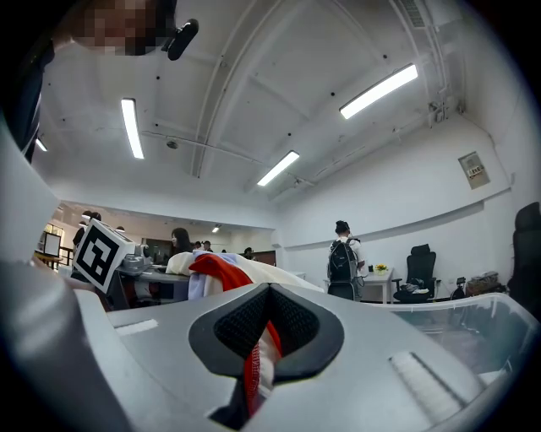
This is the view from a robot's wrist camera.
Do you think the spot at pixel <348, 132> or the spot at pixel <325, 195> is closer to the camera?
the spot at pixel <348, 132>
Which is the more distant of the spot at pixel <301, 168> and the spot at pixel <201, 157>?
the spot at pixel <301, 168>
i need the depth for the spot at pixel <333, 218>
about 2.84 m
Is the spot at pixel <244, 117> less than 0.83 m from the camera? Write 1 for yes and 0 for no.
0
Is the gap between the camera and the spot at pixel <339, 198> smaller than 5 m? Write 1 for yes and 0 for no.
1
